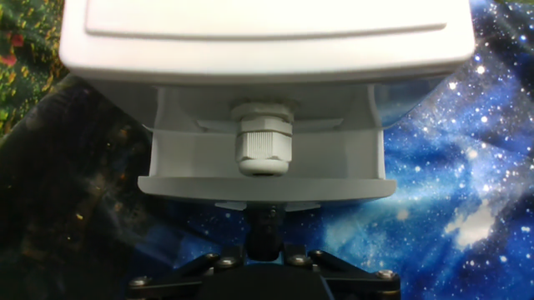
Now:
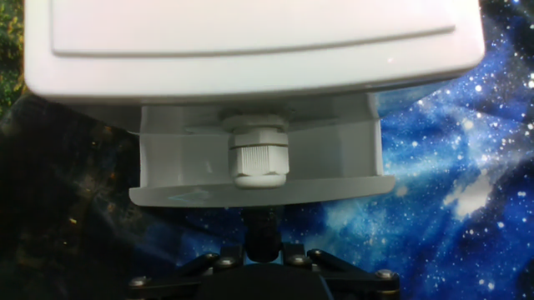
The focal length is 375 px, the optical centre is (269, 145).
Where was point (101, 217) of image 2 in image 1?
[106, 216]
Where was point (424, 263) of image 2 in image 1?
[422, 291]
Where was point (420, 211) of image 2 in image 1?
[420, 237]
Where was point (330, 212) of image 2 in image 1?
[330, 229]
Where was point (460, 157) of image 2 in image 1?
[461, 185]
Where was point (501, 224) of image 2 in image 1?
[503, 258]
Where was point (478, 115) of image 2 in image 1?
[483, 145]
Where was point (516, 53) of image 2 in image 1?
[522, 89]
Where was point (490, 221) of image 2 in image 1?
[492, 253]
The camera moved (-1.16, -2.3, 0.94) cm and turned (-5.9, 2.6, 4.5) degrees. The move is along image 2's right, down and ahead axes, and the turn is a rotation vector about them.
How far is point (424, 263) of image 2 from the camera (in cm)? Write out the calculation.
Match in image 1: (422, 291)
Lens distortion: small
Without the rotation = (422, 291) rotated by (5.9, -2.6, -4.5) degrees = (407, 235)
Disparity in y = 235 − 263 = -28 px
Pixels from centre = 235 − 145 = 90 px
Depth = (focal length × move down − pixels from centre × move ahead) / disparity = (375 × (-2.3) − 90 × 0.94) / (-28) = (-862.5 − 84.6) / (-28) = -947.1 / (-28) = 33.8 cm
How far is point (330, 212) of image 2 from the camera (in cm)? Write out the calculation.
Match in image 1: (330, 229)
Lens distortion: small
Without the rotation = (330, 229) rotated by (5.9, -2.6, -4.5) degrees = (317, 185)
Disparity in y = 185 − 212 = -27 px
Pixels from centre = 185 − 145 = 40 px
Depth = (focal length × move down − pixels from centre × move ahead) / disparity = (375 × (-2.3) − 40 × 0.94) / (-27) = (-862.5 − 37.6) / (-27) = -900.1 / (-27) = 33.3 cm
